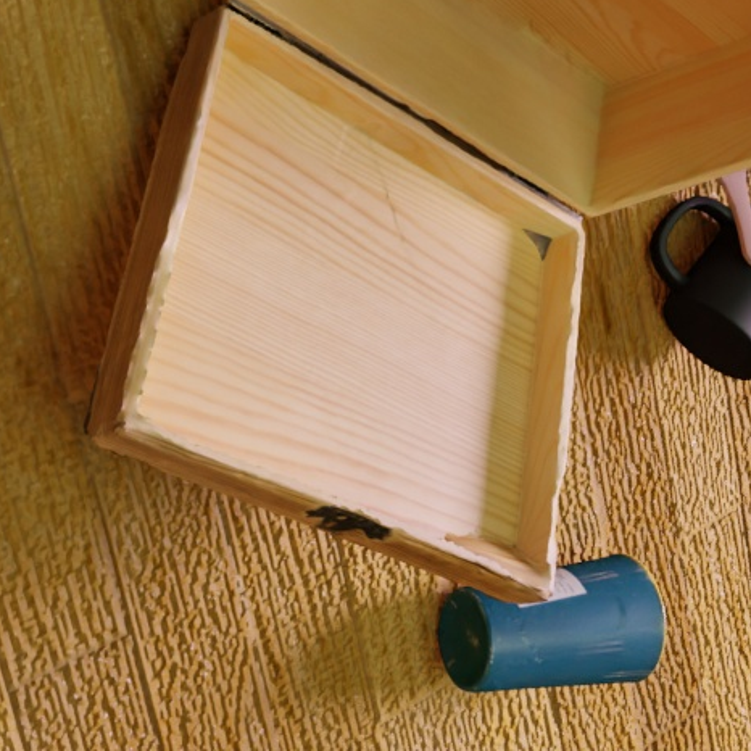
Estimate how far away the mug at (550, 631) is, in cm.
88.3
